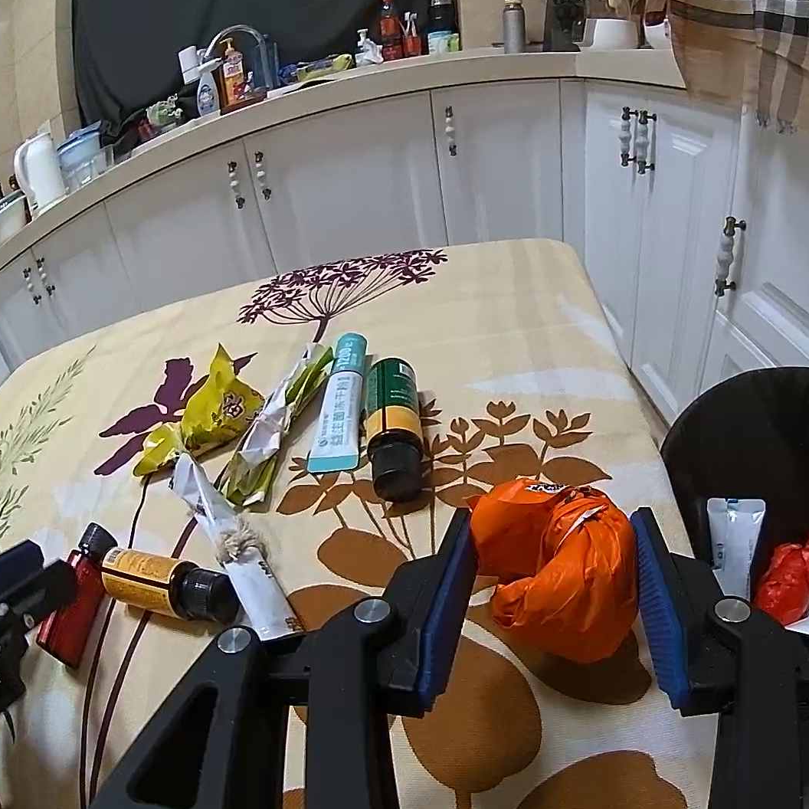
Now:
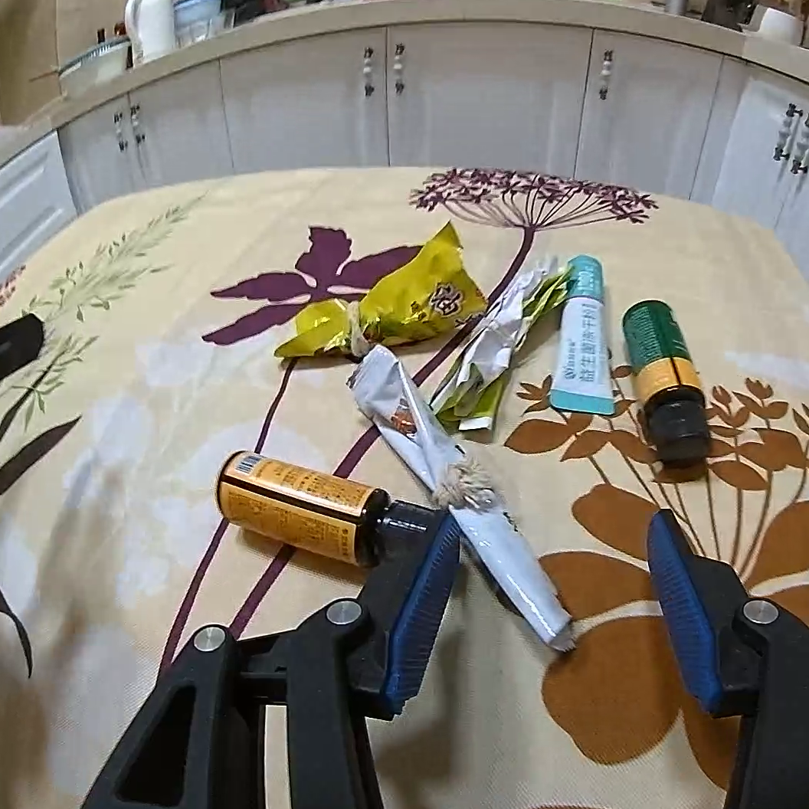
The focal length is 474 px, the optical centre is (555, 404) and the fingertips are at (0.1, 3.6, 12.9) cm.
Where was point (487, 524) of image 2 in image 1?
[242, 572]
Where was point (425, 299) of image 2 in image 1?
[219, 409]
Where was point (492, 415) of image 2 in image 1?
[266, 489]
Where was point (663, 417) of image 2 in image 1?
[377, 461]
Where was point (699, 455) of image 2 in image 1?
[414, 487]
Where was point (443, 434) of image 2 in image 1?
[229, 511]
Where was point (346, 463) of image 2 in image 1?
[178, 545]
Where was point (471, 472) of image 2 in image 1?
[234, 534]
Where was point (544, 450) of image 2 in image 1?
[302, 509]
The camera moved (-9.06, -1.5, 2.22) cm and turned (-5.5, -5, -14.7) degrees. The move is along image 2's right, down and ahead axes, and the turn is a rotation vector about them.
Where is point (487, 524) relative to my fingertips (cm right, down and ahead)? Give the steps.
In image 1: (242, 572)
Lens distortion: too large to triangulate
Depth ≈ 12.4 cm
Right of the camera ≈ -1.8 cm
Down from the camera ≈ 3.3 cm
From the fingertips = (right, down, depth) − fingertips = (-1.8, 3.3, 12.4) − (0.1, 3.6, 12.9) = (-1.9, -0.3, -0.5) cm
Between the fingers? yes
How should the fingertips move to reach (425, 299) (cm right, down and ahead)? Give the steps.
In image 1: (219, 409)
Lens distortion: too large to triangulate
Depth ≈ 17.9 cm
Right of the camera ≈ -5.1 cm
Down from the camera ≈ -4.1 cm
From the fingertips = (right, down, depth) − fingertips = (-5.1, -4.1, 17.9) − (0.1, 3.6, 12.9) = (-5.2, -7.7, 5.0) cm
Between the fingers? no
